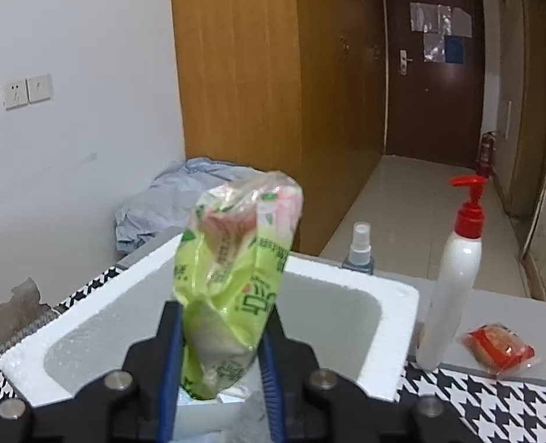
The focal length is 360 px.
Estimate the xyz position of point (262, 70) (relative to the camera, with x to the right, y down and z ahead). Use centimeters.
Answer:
(-2.9, -59.4, 132.9)

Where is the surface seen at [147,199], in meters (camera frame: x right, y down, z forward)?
(-0.491, -0.088, 1.349)

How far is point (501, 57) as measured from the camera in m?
2.672

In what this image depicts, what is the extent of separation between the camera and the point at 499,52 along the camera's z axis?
2727 mm

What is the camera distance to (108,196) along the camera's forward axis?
1.280 m

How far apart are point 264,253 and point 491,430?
0.320 m

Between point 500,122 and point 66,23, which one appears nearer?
point 66,23

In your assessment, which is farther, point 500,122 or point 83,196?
point 500,122

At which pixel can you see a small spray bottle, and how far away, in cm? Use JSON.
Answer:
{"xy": [359, 249], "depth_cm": 35.9}

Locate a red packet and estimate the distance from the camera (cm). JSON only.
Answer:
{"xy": [500, 348], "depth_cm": 31.8}

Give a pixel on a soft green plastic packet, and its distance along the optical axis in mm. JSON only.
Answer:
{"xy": [237, 284], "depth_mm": 106}

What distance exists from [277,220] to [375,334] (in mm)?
92

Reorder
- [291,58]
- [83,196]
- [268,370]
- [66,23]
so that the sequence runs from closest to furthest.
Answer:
[268,370]
[66,23]
[83,196]
[291,58]

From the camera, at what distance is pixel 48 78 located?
925mm

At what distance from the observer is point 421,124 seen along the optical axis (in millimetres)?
3413

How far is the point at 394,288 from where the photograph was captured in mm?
206

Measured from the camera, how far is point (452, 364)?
0.336 m

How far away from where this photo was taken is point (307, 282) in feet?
0.729

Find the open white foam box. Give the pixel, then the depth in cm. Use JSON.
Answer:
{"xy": [394, 296], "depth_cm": 19.9}

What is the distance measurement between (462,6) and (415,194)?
201.1 cm

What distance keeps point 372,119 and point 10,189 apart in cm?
266.4

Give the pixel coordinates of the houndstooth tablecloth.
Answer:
(541,412)
